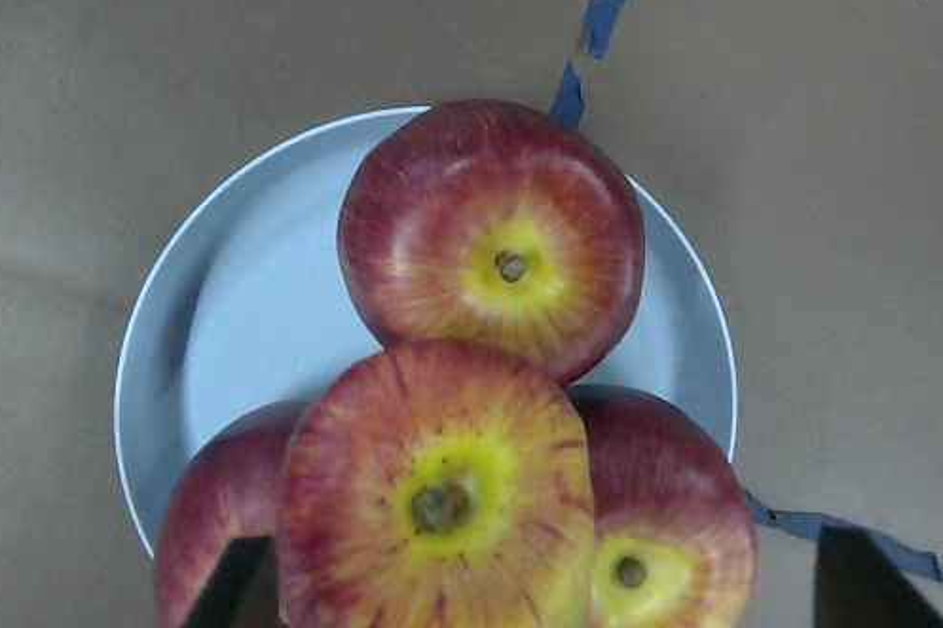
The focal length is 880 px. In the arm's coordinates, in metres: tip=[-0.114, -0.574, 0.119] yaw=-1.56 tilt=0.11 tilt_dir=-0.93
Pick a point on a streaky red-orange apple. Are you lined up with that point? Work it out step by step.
Streaky red-orange apple: at (492, 226)
Spot straight below the gripper: (542, 555)
Gap right in the image ≈ -0.003 m
Gap up in the image ≈ 0.059 m
Image right, in the arm's axes = (cos(yaw), sin(yaw)) = (cos(-1.56), sin(-1.56)) = (0.011, -1.000)
Image up, in the arm's axes = (-sin(yaw), cos(yaw)) = (1.000, 0.011)
Move = gap right × image right + gap up × image up = -0.003 × (0.011, -1.000) + 0.059 × (1.000, 0.011) = (0.059, 0.004) m
Goal = tip + move = (-0.114, -0.574) + (0.059, 0.004) = (-0.055, -0.570) m
Length of the move = √(0.059² + 0.004²) = 0.059 m
Lined up (within 0.02 m)? 0.059 ≥ 0.02, so no
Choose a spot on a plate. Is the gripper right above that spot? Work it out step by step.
Plate: at (247, 321)
Spot straight below the gripper: (542, 555)
Gap right in the image ≈ -0.072 m
Gap up in the image ≈ 0.031 m
Image right, in the arm's axes = (cos(yaw), sin(yaw)) = (cos(-1.56), sin(-1.56)) = (0.011, -1.000)
Image up, in the arm's axes = (-sin(yaw), cos(yaw)) = (1.000, 0.011)
Move = gap right × image right + gap up × image up = -0.072 × (0.011, -1.000) + 0.031 × (1.000, 0.011) = (0.030, 0.072) m
Goal = tip + move = (-0.114, -0.574) + (0.030, 0.072) = (-0.084, -0.502) m
Length of the move = √(0.030² + 0.072²) = 0.078 m
Lined up (within 0.02 m)? 0.078 ≥ 0.02, so no
